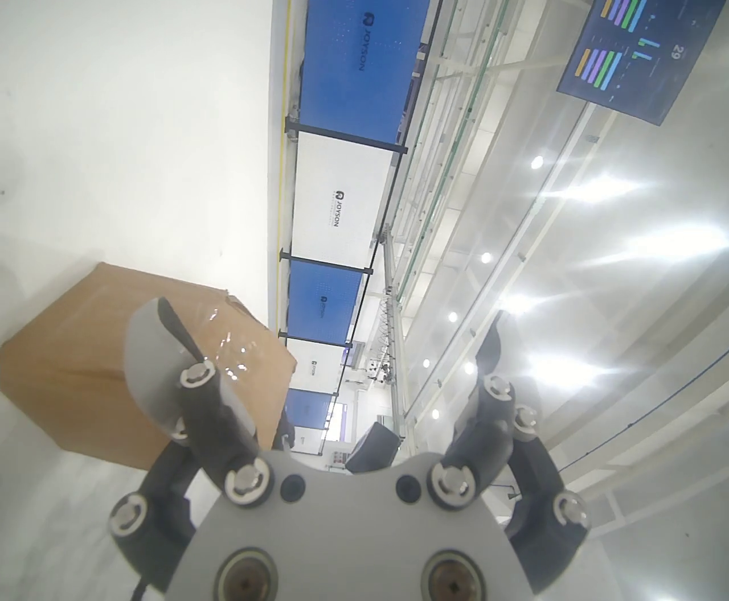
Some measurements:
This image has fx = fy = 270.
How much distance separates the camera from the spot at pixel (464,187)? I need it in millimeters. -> 5126mm
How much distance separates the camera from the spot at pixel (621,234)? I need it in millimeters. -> 3322mm
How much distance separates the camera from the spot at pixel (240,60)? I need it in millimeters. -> 275mm
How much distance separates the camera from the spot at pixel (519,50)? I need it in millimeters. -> 3622mm
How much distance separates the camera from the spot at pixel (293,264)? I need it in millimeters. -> 3561mm
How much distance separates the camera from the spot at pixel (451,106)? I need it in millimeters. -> 4503mm
